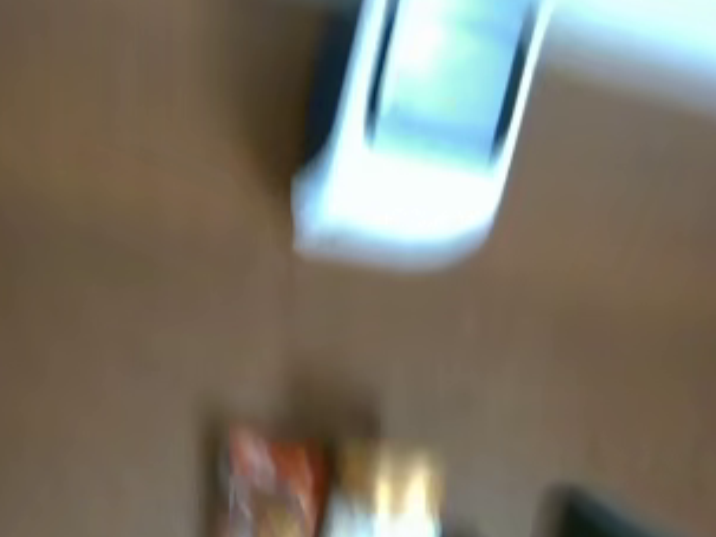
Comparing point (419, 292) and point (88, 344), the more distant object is point (419, 292).
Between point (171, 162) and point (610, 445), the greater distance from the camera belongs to point (610, 445).
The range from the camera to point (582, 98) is 512 mm.
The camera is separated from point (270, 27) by 413 mm.
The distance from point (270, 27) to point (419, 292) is 166 mm.
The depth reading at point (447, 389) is 437 mm.
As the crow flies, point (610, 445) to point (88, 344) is 316 mm.
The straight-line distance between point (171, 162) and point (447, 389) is 195 mm.
